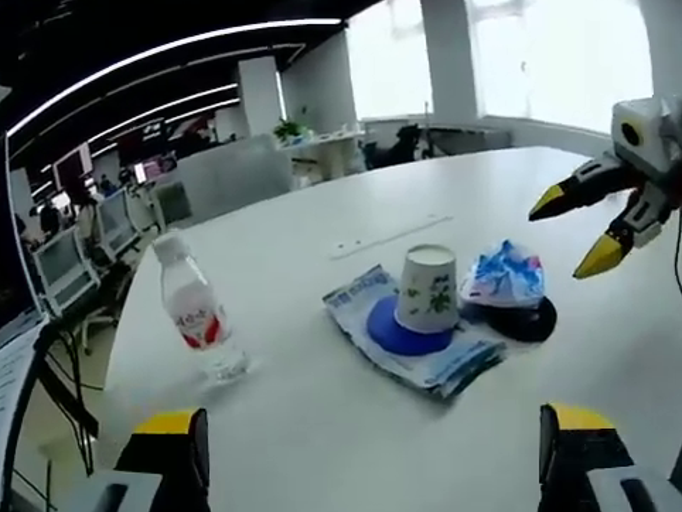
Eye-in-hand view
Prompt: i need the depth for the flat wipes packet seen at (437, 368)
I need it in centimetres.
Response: 26.3 centimetres

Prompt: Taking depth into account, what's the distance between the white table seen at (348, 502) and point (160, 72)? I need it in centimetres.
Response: 576.4 centimetres

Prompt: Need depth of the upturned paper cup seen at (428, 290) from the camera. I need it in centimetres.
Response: 29.0 centimetres

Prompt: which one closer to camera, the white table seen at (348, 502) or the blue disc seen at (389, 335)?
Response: the white table

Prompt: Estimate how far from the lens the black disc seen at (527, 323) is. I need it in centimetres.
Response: 29.3 centimetres

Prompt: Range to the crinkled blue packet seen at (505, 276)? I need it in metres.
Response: 0.294 metres

